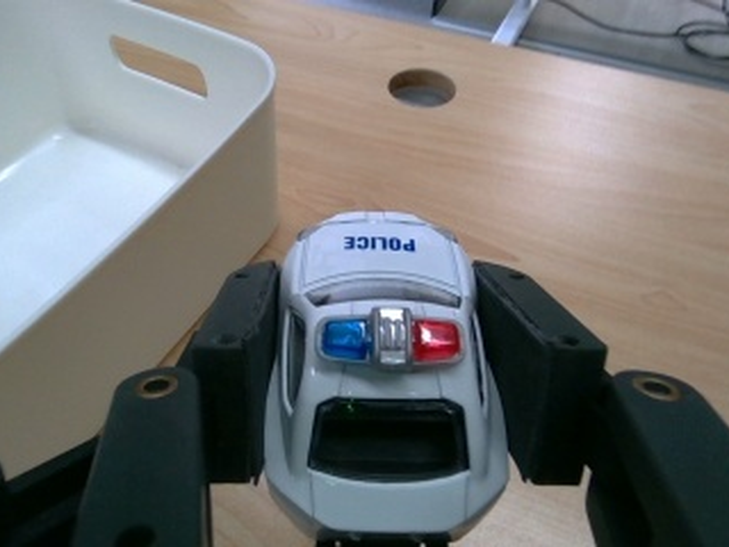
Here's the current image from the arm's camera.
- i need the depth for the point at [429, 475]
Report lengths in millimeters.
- Approx. 72 millimeters.
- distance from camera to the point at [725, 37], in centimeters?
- Approx. 162.0 centimeters.
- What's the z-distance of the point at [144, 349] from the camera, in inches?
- Approx. 8.0 inches.
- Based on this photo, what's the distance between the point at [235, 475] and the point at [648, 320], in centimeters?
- Approx. 24.0 centimeters.
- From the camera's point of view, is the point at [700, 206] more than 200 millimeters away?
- Yes.
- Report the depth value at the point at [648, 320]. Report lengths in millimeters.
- Approx. 253 millimeters.
